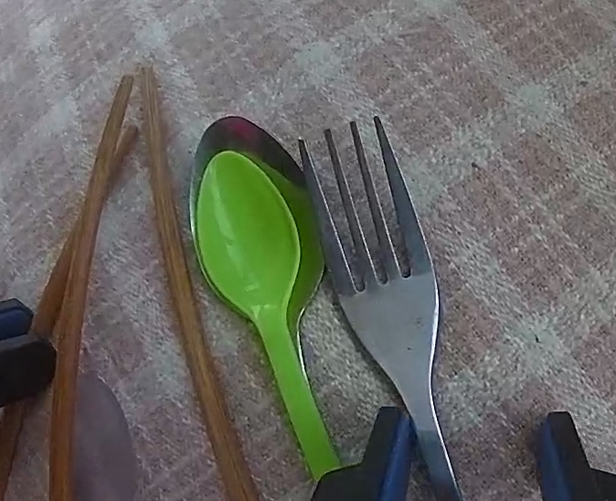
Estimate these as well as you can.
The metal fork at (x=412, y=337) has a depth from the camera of 13cm.
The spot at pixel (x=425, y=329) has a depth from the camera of 13cm.
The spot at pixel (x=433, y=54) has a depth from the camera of 15cm.
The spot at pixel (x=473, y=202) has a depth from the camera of 13cm.
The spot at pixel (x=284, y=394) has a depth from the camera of 13cm.
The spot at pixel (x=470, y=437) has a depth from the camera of 12cm.
